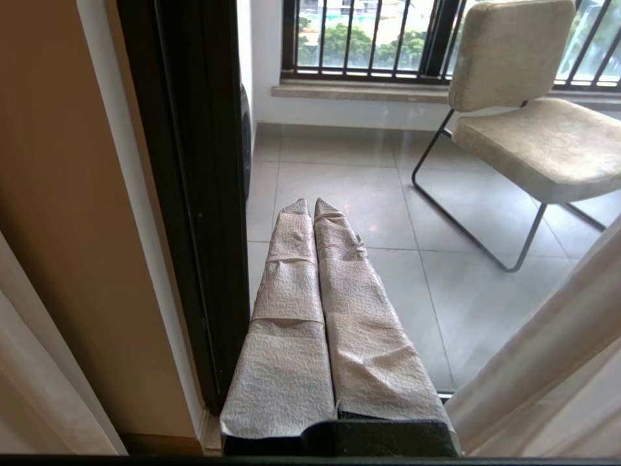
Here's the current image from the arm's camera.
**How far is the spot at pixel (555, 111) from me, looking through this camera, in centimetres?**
169.7

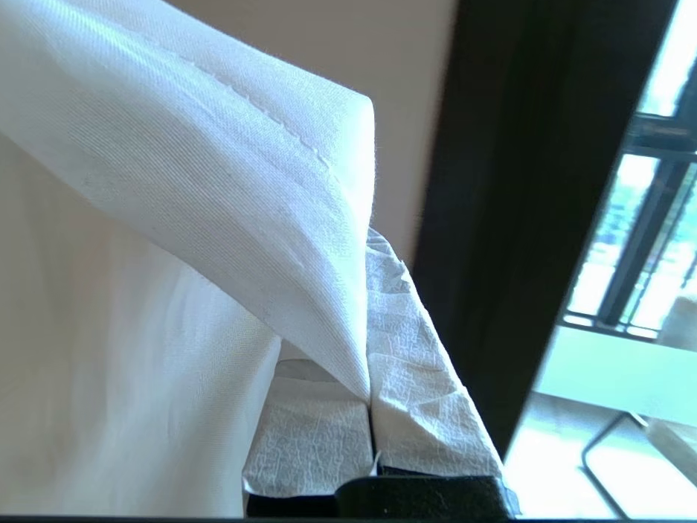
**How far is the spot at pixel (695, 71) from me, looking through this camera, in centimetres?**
163.0

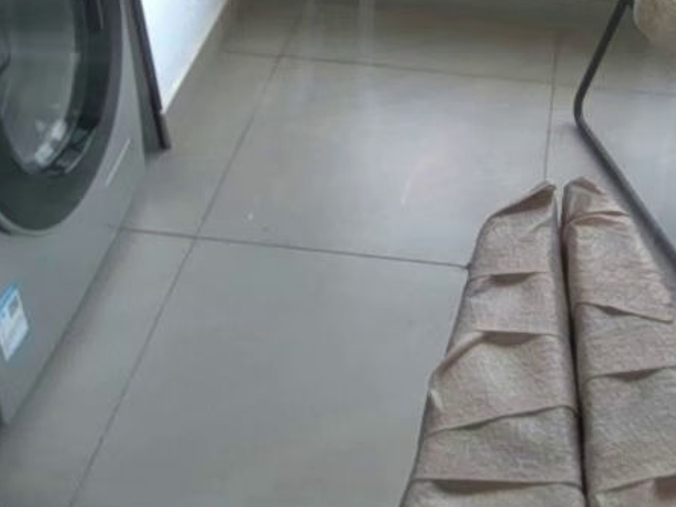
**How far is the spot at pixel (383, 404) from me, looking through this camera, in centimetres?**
136.9

